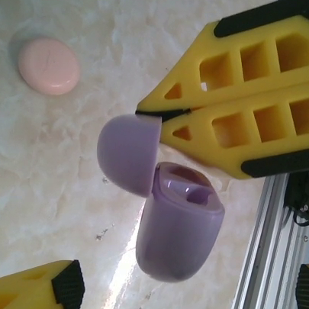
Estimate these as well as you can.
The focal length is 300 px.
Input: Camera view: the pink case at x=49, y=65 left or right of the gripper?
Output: Left
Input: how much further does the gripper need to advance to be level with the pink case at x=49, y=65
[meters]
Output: 0.191 meters
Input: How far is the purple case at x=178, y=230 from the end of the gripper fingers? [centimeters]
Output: 2.4 centimeters
